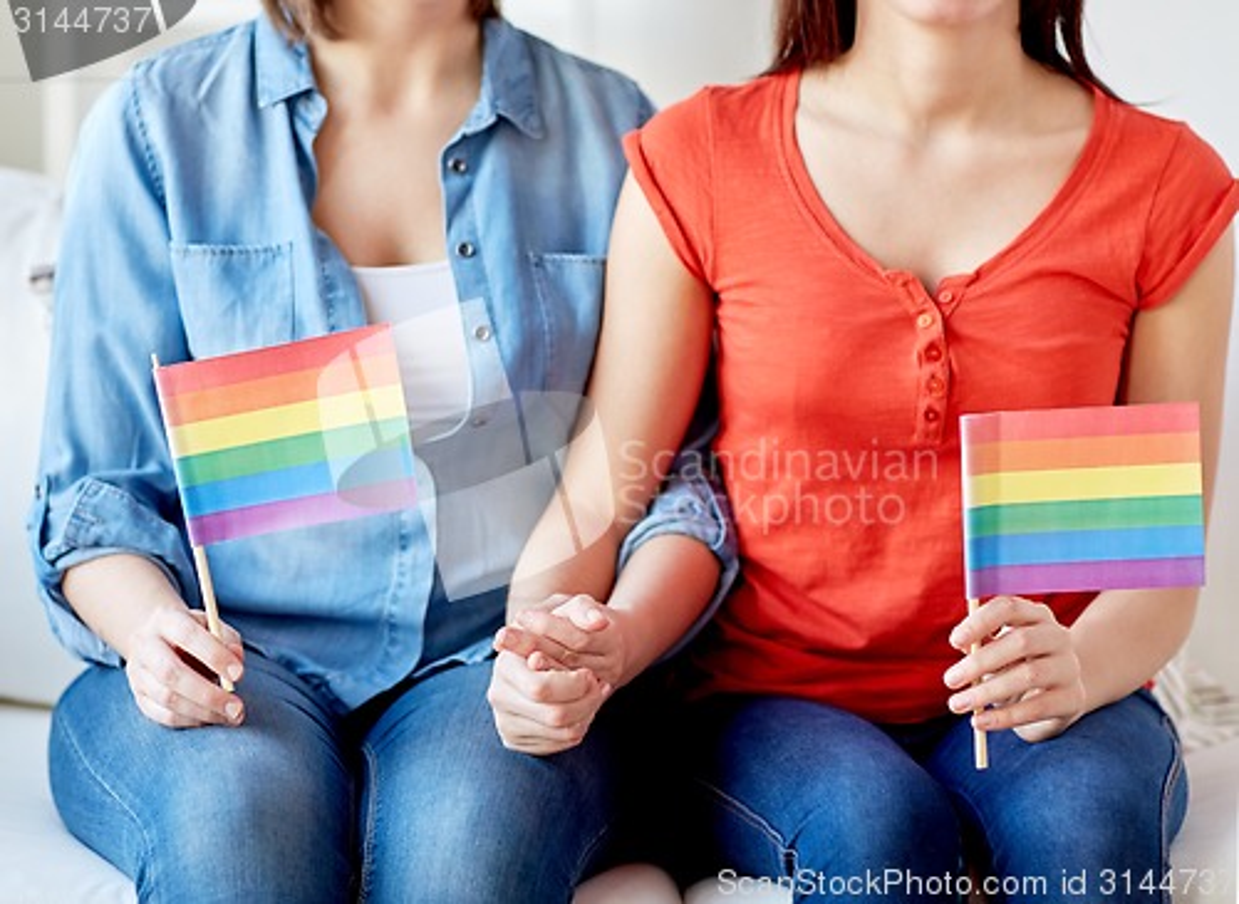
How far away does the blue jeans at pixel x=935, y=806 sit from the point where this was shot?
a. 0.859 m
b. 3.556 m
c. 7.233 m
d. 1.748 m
d.
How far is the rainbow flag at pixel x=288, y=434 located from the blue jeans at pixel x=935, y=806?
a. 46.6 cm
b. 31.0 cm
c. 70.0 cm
a.
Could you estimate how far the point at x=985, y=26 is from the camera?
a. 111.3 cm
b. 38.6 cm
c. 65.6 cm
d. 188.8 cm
d.
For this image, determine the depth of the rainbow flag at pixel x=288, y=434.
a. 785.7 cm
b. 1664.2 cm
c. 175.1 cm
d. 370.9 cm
c.
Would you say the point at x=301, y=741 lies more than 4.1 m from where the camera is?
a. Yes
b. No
b.
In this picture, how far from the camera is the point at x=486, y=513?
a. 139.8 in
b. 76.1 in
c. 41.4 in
b.
